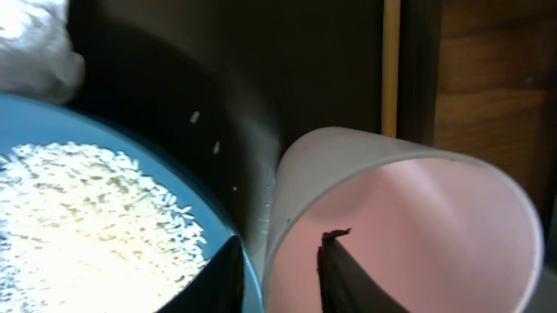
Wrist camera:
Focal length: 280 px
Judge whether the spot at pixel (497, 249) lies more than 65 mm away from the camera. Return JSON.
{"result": true}
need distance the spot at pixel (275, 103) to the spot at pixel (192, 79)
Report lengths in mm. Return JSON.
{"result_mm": 43}
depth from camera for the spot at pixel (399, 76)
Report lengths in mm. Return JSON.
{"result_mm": 147}
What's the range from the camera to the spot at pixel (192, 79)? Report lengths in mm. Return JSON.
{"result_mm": 139}
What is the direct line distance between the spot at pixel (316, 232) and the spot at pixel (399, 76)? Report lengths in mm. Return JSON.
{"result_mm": 96}
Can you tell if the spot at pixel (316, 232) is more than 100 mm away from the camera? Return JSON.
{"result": true}
